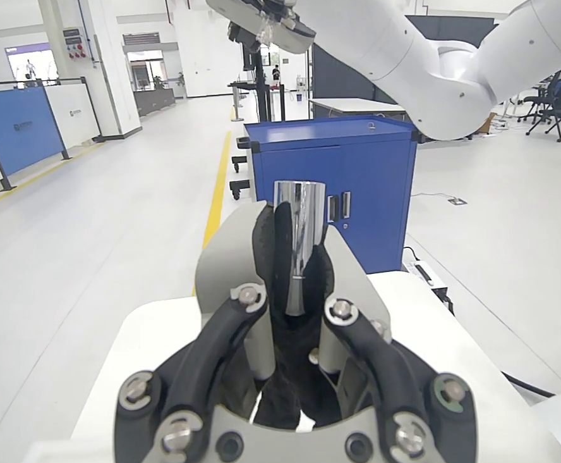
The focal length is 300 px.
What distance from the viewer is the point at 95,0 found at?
4492mm

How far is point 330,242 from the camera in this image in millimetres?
107

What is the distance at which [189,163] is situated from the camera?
154.24 inches

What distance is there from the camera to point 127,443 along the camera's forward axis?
6.4cm

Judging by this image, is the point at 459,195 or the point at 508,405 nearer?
the point at 508,405

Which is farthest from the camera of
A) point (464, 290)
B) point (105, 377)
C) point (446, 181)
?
point (446, 181)

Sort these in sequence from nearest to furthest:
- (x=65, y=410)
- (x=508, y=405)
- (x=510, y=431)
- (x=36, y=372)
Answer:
1. (x=510, y=431)
2. (x=508, y=405)
3. (x=65, y=410)
4. (x=36, y=372)

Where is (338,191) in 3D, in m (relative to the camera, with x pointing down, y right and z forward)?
(-0.150, 0.219, 1.141)

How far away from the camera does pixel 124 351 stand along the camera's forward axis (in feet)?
1.682

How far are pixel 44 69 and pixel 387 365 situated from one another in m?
7.248

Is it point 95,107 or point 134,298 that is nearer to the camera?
point 134,298

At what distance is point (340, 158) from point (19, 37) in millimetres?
6962

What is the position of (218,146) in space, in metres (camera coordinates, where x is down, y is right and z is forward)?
(-1.305, -0.954, 4.705)

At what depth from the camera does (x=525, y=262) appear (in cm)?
165.4

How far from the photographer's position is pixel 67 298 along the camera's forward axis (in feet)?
5.323

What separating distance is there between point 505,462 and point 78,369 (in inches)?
56.17

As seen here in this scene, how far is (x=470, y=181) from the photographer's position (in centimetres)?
287.8

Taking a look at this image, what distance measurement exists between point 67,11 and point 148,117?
2.323 metres

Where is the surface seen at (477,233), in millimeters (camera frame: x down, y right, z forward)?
(15, 1369, 2001)

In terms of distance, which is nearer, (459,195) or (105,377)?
(105,377)

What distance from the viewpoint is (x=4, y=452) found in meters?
0.917

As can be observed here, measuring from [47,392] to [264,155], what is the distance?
3.919 feet

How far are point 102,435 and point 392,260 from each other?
1.181m
